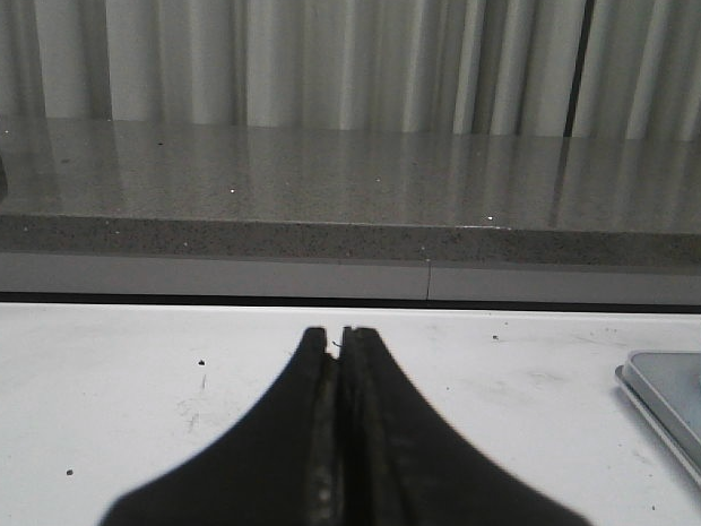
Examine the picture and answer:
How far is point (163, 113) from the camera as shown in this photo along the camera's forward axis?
1135mm

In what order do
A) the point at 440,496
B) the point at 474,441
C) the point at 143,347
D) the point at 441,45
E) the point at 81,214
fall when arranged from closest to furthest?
the point at 440,496, the point at 474,441, the point at 143,347, the point at 81,214, the point at 441,45

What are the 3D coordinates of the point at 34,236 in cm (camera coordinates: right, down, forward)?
(-31.9, -2.7, 56.2)

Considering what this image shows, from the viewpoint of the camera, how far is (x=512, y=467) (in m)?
0.387

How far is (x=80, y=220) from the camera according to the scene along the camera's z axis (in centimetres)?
55.6

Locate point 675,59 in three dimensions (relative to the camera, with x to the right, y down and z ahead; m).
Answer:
(0.674, -0.423, 1.148)

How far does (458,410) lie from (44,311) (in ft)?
1.372

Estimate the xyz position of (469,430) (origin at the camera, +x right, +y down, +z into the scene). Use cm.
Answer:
(8.9, 12.4, 42.0)

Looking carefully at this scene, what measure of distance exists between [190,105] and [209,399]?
0.830m

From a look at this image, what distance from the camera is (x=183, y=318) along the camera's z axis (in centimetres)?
56.3

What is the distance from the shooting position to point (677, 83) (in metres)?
1.165

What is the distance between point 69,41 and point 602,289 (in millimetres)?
1027

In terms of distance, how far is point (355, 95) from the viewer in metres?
1.130

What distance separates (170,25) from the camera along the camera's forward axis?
41.98 inches

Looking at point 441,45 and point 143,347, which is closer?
point 143,347

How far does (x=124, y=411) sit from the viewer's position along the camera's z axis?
0.424m

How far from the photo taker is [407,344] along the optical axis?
1.750ft

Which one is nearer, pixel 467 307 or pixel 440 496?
pixel 440 496

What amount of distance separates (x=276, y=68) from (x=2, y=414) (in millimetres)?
849

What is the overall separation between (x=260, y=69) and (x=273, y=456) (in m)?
1.119

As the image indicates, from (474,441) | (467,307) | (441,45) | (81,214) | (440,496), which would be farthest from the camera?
(441,45)

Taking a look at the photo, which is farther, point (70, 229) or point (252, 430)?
point (70, 229)

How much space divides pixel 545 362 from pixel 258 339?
26.6 centimetres
